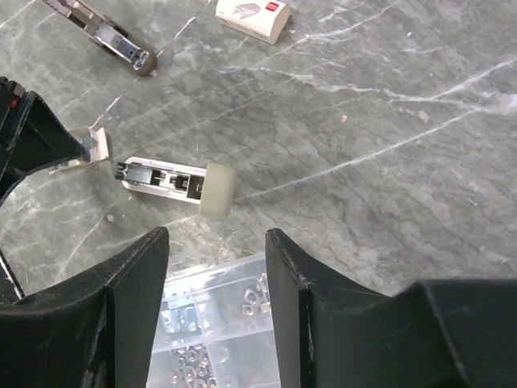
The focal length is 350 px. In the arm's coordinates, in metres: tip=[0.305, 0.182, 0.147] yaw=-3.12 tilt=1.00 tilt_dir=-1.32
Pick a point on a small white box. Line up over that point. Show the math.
Small white box: pixel (258, 16)
Spot straight below the gripper: (282, 230)
Offset right in the image ~ -0.011 m
Offset up in the image ~ 0.166 m
Image right, in the arm's axes = (cos(yaw), sin(yaw)) = (cos(-3.12), sin(-3.12)) = (-1.000, -0.022)
Image up, in the arm's axes = (-sin(yaw), cos(yaw)) = (0.022, -1.000)
Move = offset right * image right + offset up * image up = -0.011 * (-1.000, -0.022) + 0.166 * (0.022, -1.000) = (0.015, -0.166) m
New position = tip + move = (0.305, 0.182) + (0.015, -0.166) = (0.320, 0.016) m
Length of the move = sqrt(0.015**2 + (-0.166)**2) = 0.167 m
Lined up already (within 0.02 m)? 0.167 >= 0.02, so no
